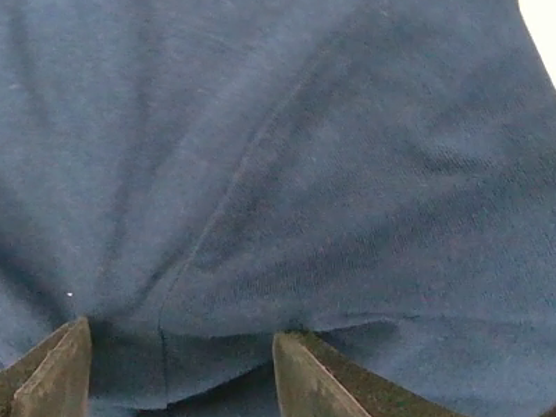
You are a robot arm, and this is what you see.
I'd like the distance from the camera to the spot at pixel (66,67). 12 centimeters
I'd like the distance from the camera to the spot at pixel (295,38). 12 centimeters
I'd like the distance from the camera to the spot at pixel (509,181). 13 centimeters
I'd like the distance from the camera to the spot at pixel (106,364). 14 centimeters
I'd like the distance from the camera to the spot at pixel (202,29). 12 centimeters
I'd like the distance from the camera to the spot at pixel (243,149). 13 centimeters
